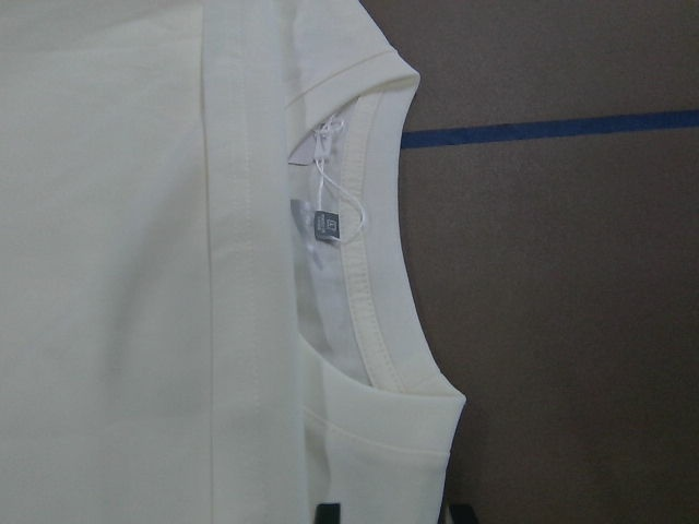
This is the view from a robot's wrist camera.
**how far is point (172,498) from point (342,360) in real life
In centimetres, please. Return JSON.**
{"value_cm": 8.4}

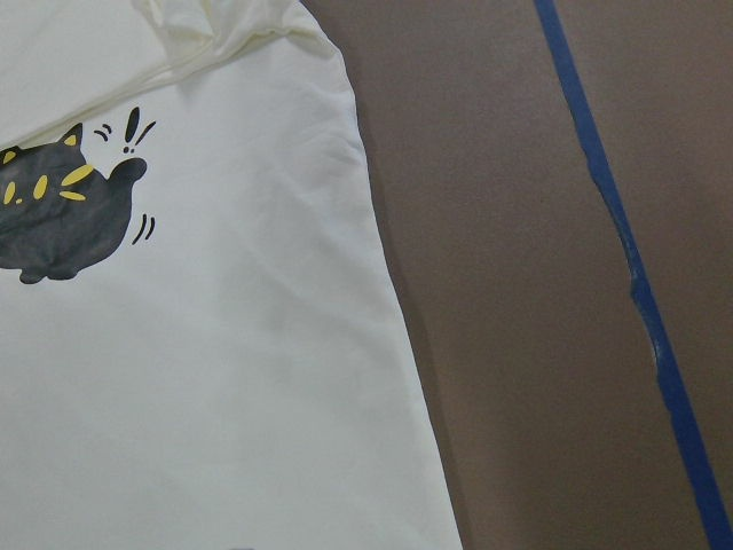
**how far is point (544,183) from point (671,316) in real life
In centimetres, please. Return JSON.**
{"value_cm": 9.0}

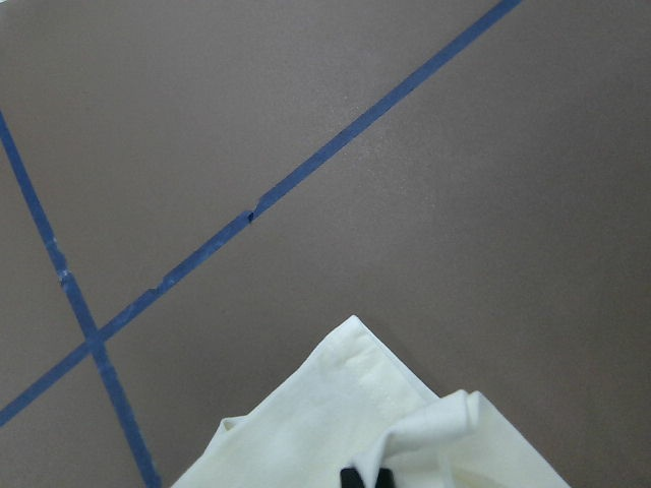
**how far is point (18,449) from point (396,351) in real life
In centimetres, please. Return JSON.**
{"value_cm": 23.7}

